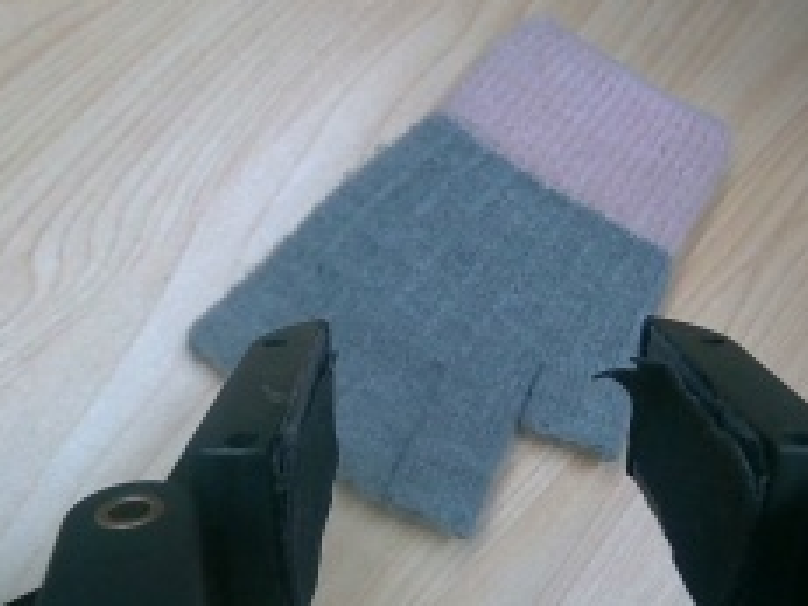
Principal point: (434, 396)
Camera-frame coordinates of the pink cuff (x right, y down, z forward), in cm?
(3.8, -9.4, 24.4)
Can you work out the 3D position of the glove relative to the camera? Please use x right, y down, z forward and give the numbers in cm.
(1.2, -3.8, 21.8)
